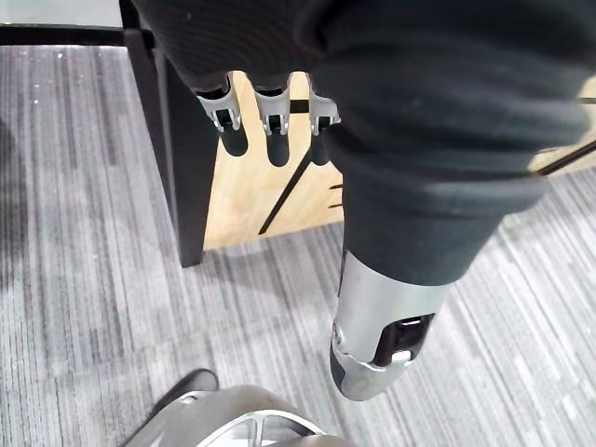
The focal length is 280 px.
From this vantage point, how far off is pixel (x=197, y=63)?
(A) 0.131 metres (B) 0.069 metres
B

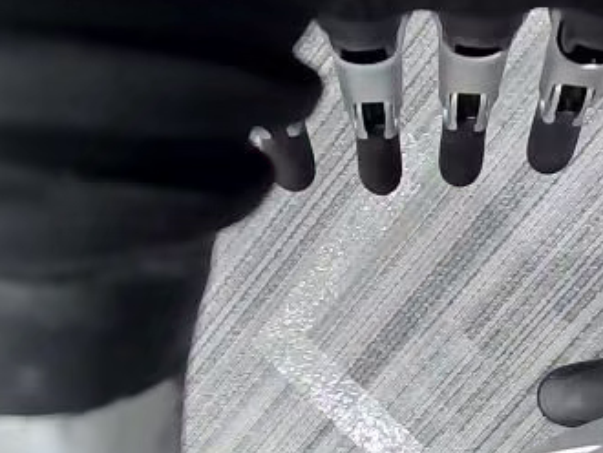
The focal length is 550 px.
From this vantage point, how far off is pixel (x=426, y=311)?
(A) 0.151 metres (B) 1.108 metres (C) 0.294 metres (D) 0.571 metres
D

